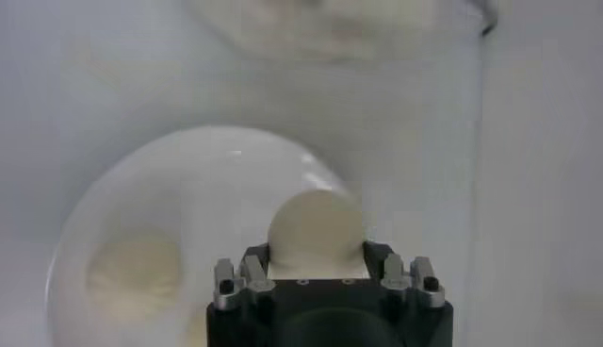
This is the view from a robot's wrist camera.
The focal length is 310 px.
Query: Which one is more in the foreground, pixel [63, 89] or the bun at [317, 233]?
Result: the bun at [317, 233]
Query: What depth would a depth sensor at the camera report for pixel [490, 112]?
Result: 44 centimeters
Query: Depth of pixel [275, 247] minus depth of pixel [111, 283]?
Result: -6 centimeters
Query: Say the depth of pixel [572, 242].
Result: 49 centimeters
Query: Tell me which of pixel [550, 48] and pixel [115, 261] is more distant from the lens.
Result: pixel [550, 48]
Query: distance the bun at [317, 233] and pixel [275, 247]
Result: 3 centimeters
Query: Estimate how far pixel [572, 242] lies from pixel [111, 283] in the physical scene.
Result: 64 centimeters
